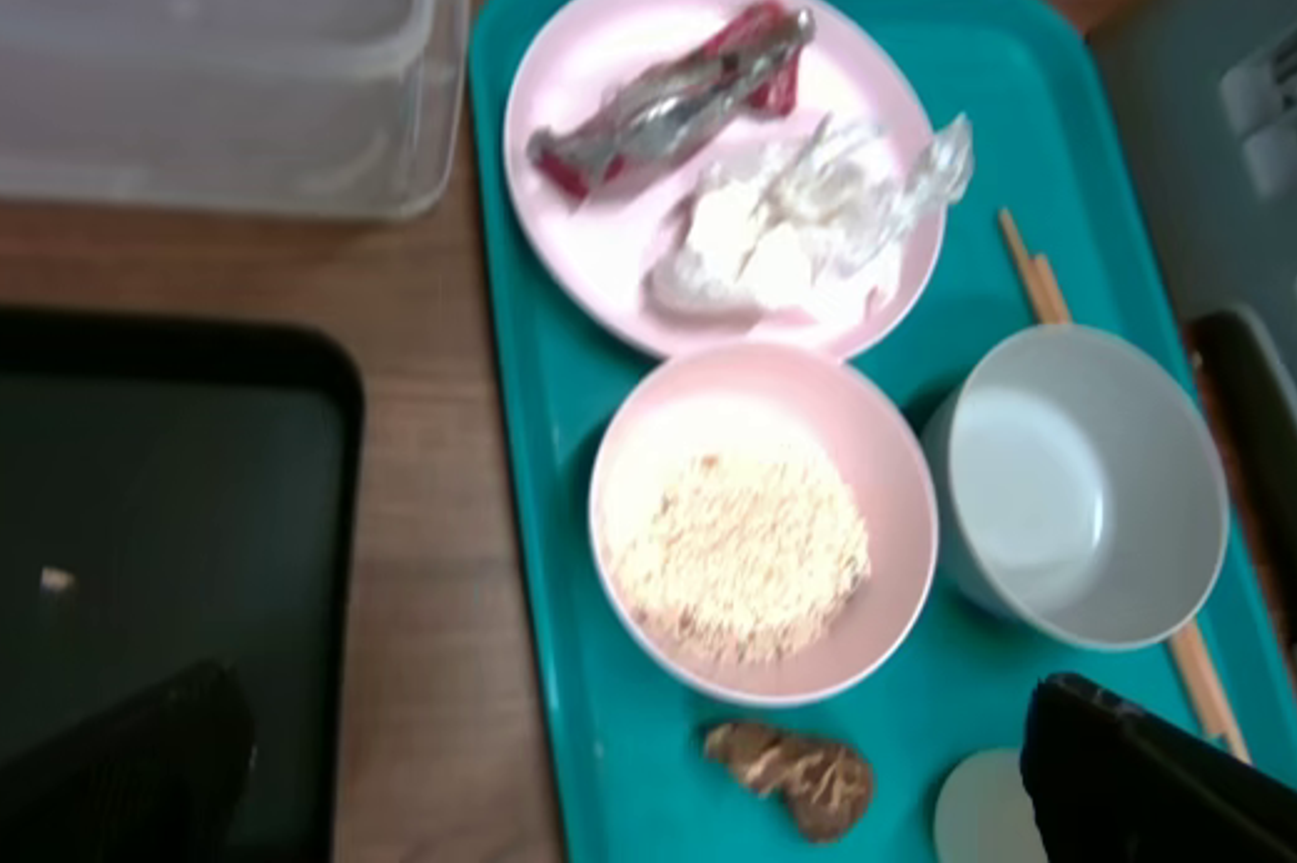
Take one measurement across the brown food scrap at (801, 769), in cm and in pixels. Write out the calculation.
Real span: about 5.0 cm
Edge pixels: (744, 721), (858, 818)
Span in pixels = sqrt((858 - 744)^2 + (818 - 721)^2) = 150 px
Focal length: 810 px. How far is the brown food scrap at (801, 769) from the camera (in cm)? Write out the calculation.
Depth = focal length * real span / span in pixels = 810 * 5.0 / 150 = 27.0 cm
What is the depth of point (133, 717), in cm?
7.5
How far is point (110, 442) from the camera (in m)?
0.270
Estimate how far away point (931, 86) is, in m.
0.393
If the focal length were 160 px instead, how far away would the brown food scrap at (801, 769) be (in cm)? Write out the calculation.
Depth = focal length * real span / span in pixels = 160 * 5.0 / 150 = 5.3 cm
